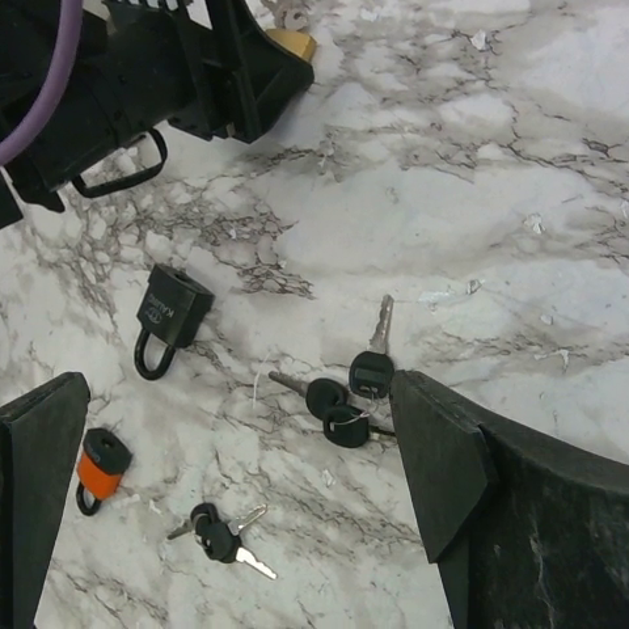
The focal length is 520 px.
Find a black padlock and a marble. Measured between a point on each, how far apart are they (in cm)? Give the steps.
Black padlock: at (176, 304), depth ~ 38.6 cm
Marble: at (473, 164), depth ~ 29.9 cm
Difference in the image plane ~ 20.3 cm
Depth difference = 38.6 - 29.9 = 8.7 cm
Straight-line distance = sqrt(difference in the image plane**2 + depth difference**2) = sqrt(20.3**2 + 8.7**2) = 22.1 cm
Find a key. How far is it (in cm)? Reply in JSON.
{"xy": [371, 370], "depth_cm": 30.9}
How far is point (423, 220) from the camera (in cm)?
31.1
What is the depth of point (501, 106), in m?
0.29
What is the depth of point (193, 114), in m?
0.33
